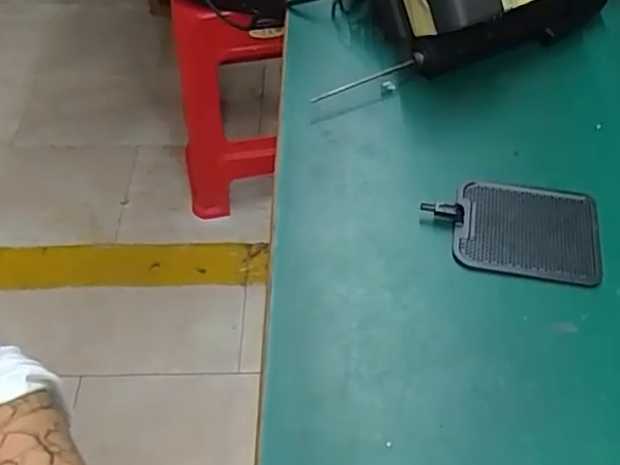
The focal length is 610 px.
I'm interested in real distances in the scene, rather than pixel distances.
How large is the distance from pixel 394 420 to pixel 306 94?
0.268 metres

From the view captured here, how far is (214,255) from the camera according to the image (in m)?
1.322

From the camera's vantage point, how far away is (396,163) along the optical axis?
0.459 m

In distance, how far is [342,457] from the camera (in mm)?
338

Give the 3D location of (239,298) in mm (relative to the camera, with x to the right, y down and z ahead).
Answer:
(-145, 137, 1263)

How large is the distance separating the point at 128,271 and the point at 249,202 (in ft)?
1.051

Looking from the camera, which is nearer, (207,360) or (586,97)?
(586,97)

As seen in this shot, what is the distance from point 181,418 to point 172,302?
0.778 feet

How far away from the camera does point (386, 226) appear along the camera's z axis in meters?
0.426

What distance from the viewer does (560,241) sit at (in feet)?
1.343

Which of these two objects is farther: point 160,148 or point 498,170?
point 160,148

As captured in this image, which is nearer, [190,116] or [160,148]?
[190,116]

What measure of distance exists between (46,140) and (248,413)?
3.100ft

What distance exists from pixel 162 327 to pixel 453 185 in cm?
91.9

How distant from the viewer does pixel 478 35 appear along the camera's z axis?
1.626ft

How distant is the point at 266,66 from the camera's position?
1.596 metres

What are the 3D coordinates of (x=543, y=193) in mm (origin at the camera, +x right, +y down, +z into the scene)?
(171, -29, 437)

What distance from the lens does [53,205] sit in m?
1.526

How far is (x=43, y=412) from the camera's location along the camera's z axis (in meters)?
0.354

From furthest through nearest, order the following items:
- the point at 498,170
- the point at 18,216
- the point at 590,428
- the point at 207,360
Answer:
1. the point at 18,216
2. the point at 207,360
3. the point at 498,170
4. the point at 590,428

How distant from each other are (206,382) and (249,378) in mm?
83

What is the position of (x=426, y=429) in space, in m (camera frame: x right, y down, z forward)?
(0.066, 0.112, 0.341)

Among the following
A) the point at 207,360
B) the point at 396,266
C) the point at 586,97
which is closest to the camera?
the point at 396,266
